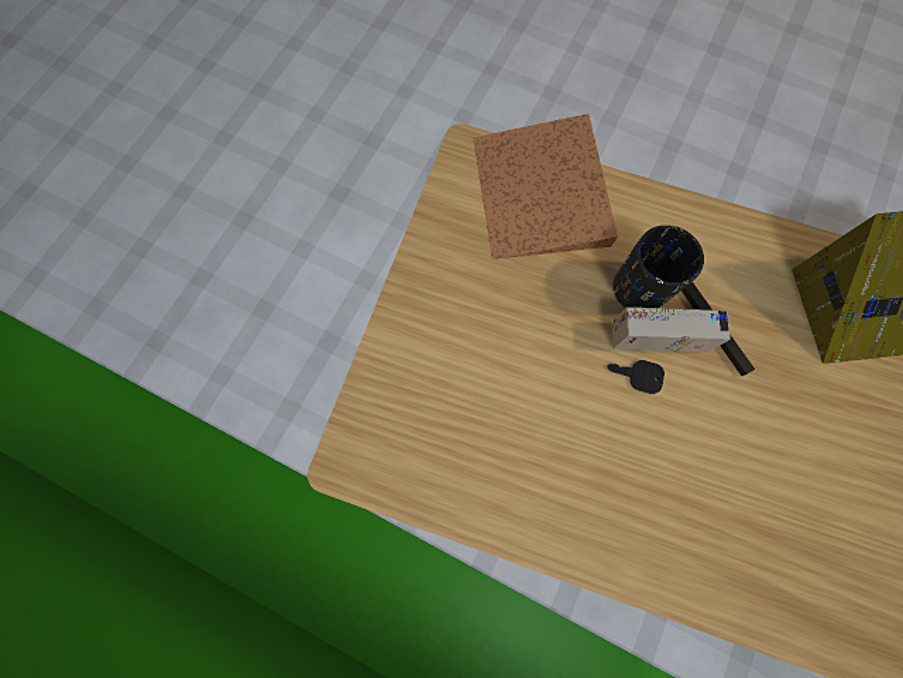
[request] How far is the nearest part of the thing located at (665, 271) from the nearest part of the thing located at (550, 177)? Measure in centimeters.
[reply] 1.9 centimeters
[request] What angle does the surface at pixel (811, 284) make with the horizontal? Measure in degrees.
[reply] 90°
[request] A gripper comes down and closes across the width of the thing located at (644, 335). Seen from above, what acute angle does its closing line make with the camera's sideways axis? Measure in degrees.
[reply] 90°
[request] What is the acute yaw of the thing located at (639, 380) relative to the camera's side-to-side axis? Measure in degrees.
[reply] 17°
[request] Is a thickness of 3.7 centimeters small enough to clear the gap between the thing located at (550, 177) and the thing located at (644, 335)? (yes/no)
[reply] Yes
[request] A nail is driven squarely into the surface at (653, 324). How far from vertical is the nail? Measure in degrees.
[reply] 0°
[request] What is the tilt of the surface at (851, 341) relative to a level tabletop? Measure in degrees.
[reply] 48°
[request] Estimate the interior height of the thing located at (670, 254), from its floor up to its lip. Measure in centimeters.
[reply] 5.8 centimeters
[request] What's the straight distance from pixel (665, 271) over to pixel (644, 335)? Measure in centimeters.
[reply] 7.4 centimeters
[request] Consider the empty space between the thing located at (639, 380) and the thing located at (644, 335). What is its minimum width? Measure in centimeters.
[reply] 0.9 centimeters
